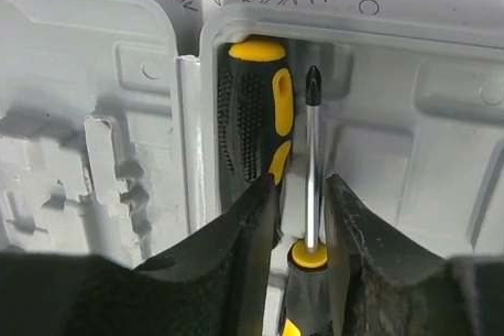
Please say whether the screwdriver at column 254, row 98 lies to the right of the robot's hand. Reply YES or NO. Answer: NO
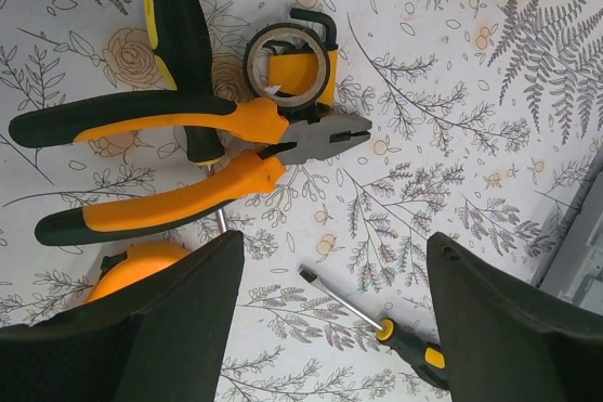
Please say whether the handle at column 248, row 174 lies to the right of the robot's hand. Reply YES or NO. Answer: NO
